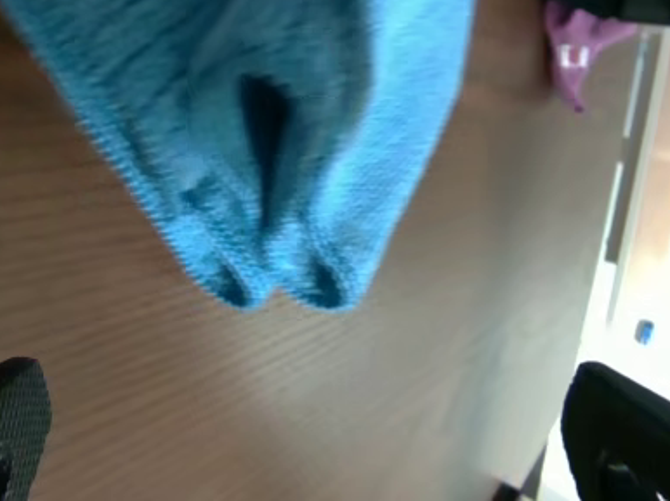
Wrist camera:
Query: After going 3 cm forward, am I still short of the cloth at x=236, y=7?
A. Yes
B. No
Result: A.
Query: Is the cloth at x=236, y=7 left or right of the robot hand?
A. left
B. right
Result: A.
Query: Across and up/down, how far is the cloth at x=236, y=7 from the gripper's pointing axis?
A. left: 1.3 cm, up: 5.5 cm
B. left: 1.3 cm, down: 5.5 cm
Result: A.
